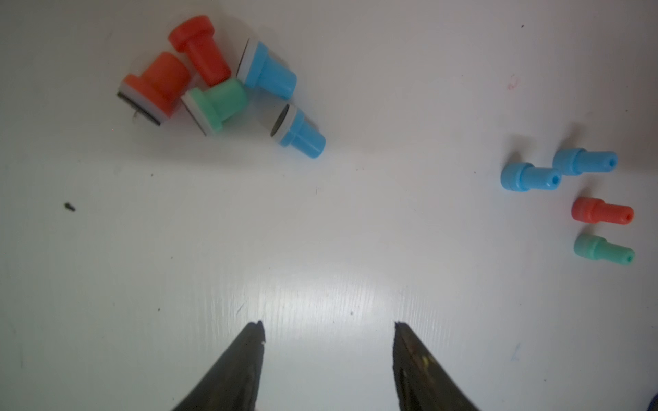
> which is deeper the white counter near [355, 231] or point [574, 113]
It's point [574, 113].
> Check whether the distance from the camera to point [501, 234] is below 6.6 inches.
no
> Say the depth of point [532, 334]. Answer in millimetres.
281 millimetres or so.
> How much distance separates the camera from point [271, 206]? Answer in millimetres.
Approximately 176 millimetres.
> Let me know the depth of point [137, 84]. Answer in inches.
Roughly 4.9 inches.
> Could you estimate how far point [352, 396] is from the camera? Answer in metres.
It's 0.227 metres away.
